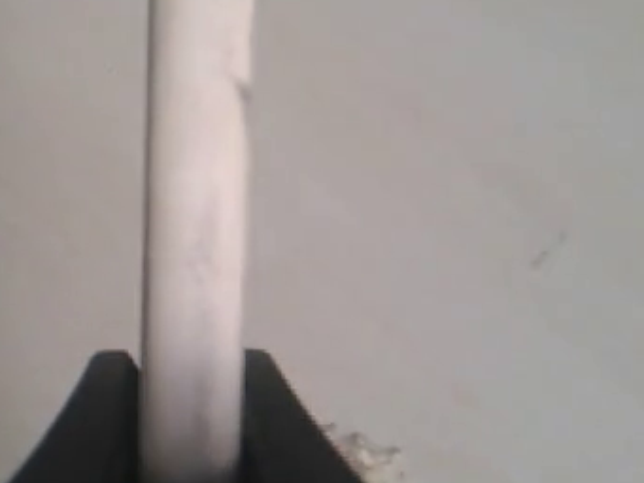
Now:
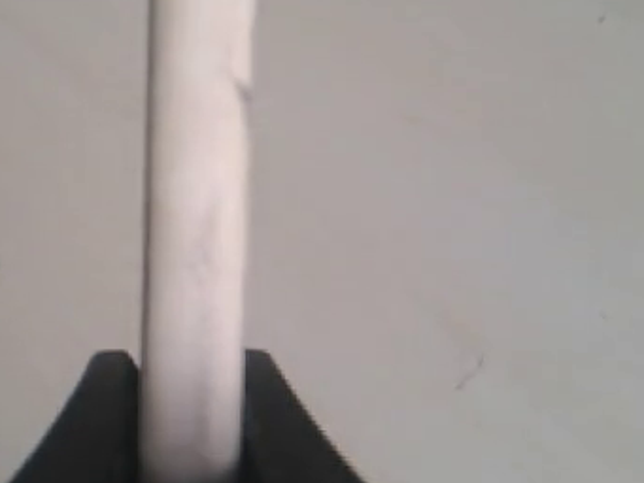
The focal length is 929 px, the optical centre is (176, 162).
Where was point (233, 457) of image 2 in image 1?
moved
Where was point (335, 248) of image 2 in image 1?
[378, 104]
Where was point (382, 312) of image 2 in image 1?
[434, 175]
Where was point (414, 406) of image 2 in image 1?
[472, 281]
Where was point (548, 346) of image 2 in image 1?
[635, 212]
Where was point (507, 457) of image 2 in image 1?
[584, 338]
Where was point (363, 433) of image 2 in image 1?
[411, 310]
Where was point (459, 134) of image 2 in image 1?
out of view
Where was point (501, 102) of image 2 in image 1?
out of view
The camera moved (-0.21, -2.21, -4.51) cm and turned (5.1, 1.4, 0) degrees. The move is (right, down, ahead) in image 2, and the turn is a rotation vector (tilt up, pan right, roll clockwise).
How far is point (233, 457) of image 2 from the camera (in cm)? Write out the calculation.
Match in image 1: it moved, so can't triangulate
Depth ≈ 9.2 cm
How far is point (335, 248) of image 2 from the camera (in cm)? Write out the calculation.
Match in image 1: (378, 104)
Lens distortion: small
Corrected for the turn = (378, 104) rotated by (-5.1, -1.4, 0) degrees = (354, 187)
Parallax in y = 187 − 248 = -61 px
Pixels from centre = 187 − 162 = 25 px
Depth = (focal length × move down − pixels from centre × move ahead) ÷ parallax = (929 × (-2.21) − 25 × (-4.51)) ÷ (-61) = (-2053.09 − (-112.75)) ÷ (-61) = -1940.34 ÷ (-61) = 31.8 cm
